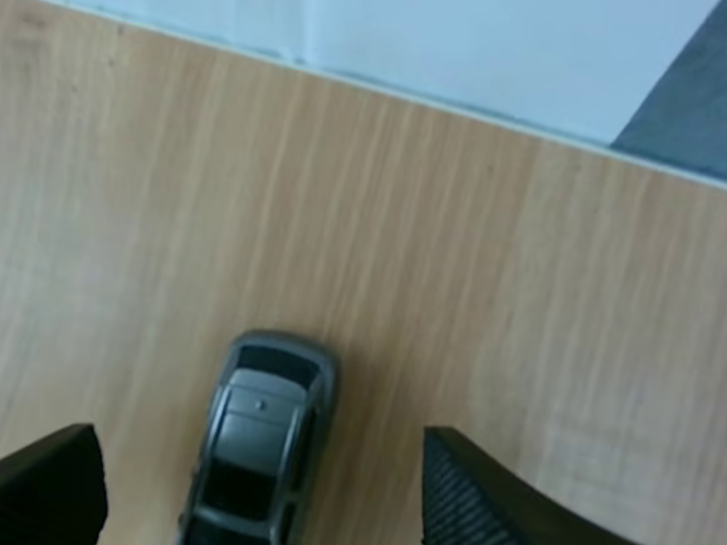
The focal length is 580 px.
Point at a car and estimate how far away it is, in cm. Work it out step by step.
Pixel: (275, 393)
Edges: (194, 471), (308, 502)
Apparent span = √((308 − 194)² + (502 − 471)²) = 118 px
Actual span ≈ 2.4 cm
Depth = focal length × actual span / apparent span = 580 × 2.4 / 118 = 11.8 cm
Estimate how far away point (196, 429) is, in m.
0.14
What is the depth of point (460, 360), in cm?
13.5
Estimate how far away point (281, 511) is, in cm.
11.6
